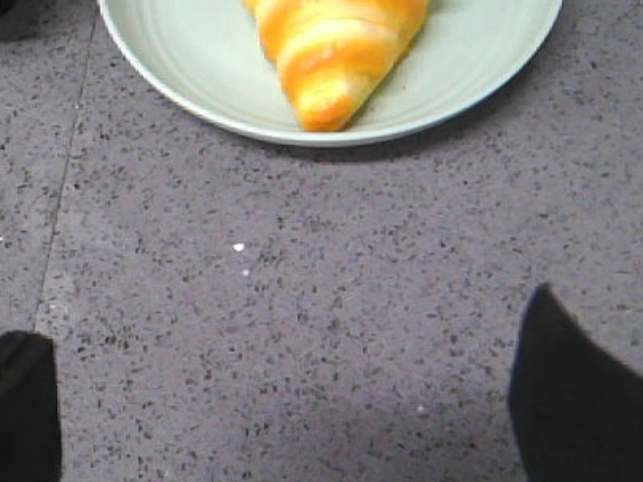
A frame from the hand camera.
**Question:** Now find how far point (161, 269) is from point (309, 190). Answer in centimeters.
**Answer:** 6.4 cm

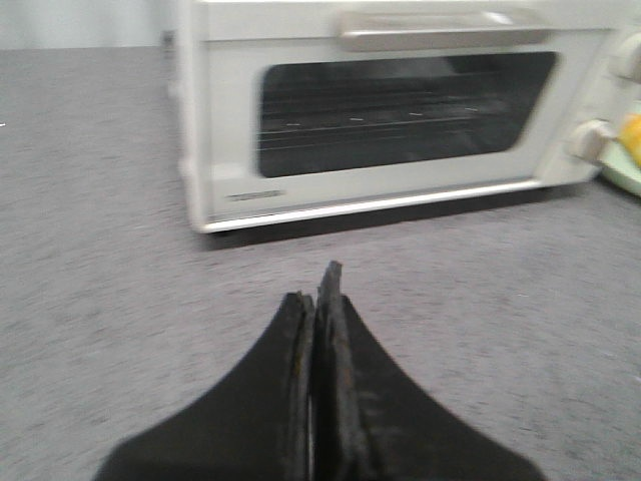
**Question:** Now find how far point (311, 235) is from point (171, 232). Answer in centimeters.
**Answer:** 11.3 cm

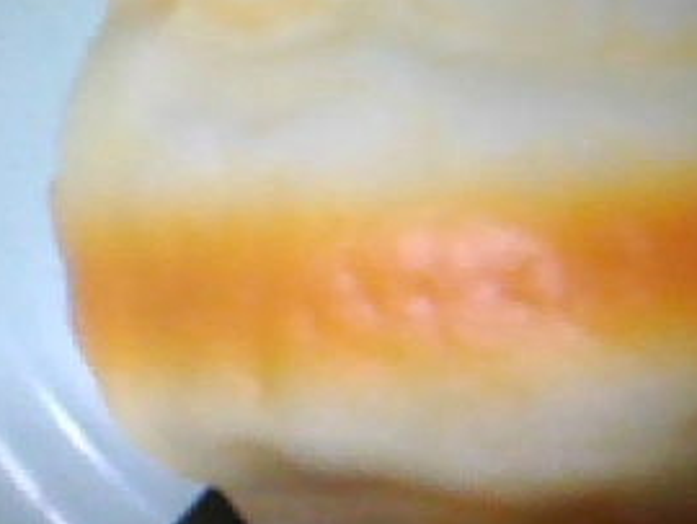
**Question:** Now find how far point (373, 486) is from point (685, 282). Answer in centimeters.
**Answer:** 2.4 cm

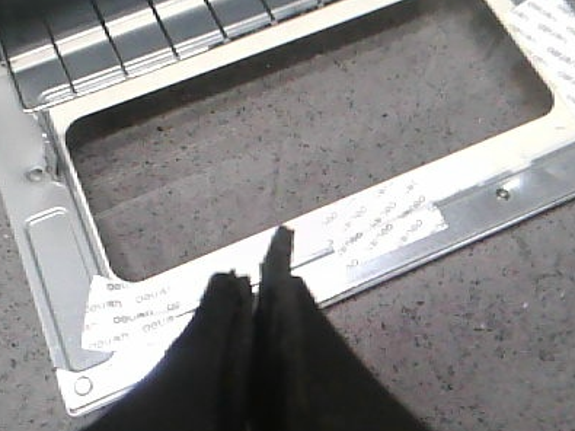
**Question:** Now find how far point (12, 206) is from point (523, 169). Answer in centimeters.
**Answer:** 22.5 cm

